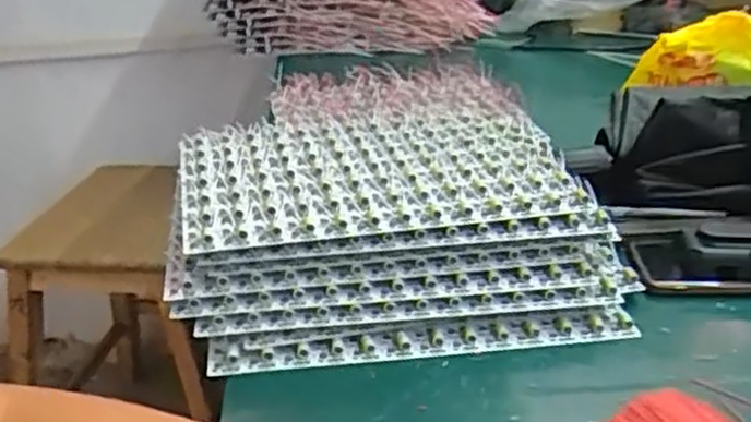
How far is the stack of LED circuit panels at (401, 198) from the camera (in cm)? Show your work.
Edge pixels: (165, 274), (617, 233)
Real size ≈ 36.9 cm
Size in pixels = sqrt((617 - 165)^2 + (274 - 233)^2) = 454 px
Focal length ≈ 830 px
Distance = focal length * real size / size in pixels = 830 * 36.9 / 454 = 67.5 cm
